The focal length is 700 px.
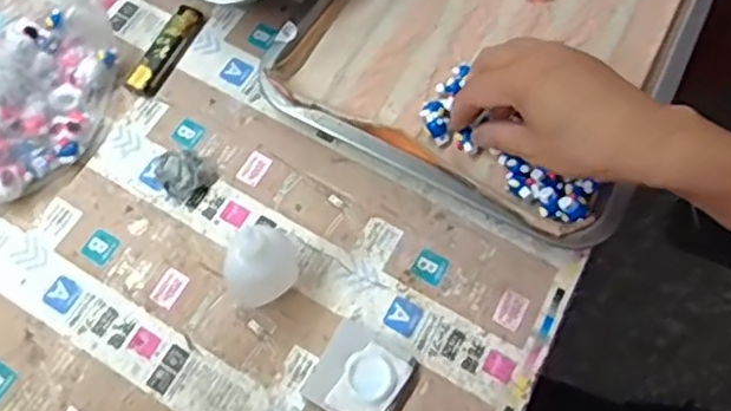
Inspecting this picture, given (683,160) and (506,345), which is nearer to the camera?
(683,160)

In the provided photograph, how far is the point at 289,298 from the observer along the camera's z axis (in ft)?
1.451

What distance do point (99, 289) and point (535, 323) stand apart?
26.9 centimetres

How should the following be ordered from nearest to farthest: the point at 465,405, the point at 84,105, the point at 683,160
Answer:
the point at 683,160 < the point at 465,405 < the point at 84,105

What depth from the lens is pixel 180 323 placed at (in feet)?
1.425

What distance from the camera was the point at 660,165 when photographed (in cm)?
37.4

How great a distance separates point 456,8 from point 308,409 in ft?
1.013

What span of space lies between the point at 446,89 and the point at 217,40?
0.574 feet

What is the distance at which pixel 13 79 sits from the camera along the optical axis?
1.490 ft

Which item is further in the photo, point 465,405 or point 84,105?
point 84,105

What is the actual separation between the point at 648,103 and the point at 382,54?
203mm

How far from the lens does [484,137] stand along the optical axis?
45.8cm

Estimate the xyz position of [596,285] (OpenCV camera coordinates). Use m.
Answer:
(0.362, 0.121, 1.145)

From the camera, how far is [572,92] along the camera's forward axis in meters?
0.386

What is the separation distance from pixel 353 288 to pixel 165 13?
25.6 centimetres

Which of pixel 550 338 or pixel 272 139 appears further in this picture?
pixel 272 139

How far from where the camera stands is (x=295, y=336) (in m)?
0.434

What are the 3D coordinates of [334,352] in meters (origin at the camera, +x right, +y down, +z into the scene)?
(-0.019, 0.084, 0.425)

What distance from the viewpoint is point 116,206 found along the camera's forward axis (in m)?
0.463

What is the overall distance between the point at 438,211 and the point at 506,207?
0.045 meters

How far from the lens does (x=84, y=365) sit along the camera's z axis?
0.424 m

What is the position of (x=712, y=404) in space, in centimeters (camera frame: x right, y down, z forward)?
(48.5, 27.4, 104.8)

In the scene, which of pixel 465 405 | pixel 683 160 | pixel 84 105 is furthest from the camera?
pixel 84 105
